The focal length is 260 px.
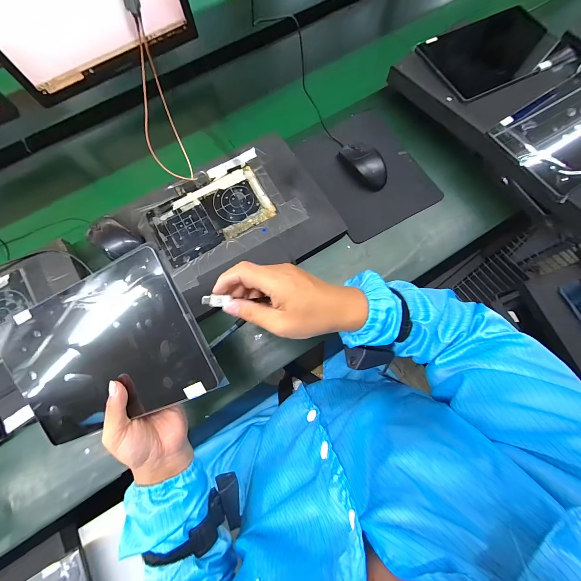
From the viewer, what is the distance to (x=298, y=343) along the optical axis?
1.490 feet

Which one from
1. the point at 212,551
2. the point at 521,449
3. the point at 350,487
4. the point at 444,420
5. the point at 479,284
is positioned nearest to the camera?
the point at 521,449

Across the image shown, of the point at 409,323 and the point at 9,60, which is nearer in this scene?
the point at 409,323

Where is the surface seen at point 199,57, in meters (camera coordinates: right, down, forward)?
(-0.221, -0.564, 0.625)

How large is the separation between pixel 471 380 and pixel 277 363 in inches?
10.81

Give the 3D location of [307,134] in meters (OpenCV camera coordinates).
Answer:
(0.034, -0.318, 0.528)

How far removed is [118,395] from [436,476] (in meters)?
0.33

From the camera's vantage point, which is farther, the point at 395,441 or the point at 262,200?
the point at 262,200

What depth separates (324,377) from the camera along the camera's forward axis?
595mm

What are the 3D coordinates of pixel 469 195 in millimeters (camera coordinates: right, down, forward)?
(376, -199, 544)

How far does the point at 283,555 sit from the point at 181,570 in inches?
5.99

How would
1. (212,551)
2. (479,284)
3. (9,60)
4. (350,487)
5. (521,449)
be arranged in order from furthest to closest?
(479,284)
(9,60)
(212,551)
(350,487)
(521,449)

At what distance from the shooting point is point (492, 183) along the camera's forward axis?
1.663 ft

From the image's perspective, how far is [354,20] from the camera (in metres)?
1.24

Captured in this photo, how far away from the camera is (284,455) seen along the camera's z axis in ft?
1.30

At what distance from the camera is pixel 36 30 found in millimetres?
449

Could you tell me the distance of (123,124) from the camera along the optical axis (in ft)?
2.06

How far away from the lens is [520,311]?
1.783 feet

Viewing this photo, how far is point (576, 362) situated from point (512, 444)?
1.303 feet

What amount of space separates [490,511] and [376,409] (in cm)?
20.6

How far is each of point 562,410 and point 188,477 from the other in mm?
409

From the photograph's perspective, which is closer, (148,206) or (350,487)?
(350,487)

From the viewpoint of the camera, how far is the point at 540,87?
514mm
